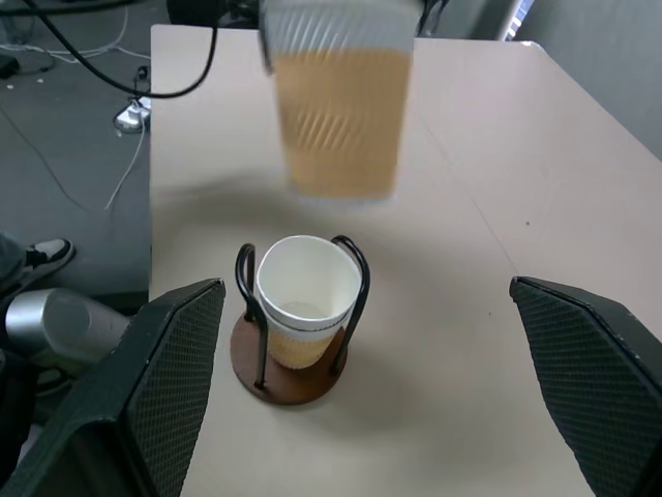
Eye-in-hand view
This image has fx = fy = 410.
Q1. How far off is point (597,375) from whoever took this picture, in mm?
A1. 72 mm.

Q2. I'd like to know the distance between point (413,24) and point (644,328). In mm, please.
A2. 165 mm.

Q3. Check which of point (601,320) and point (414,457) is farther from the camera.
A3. Point (414,457).

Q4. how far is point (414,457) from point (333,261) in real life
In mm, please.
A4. 175 mm.

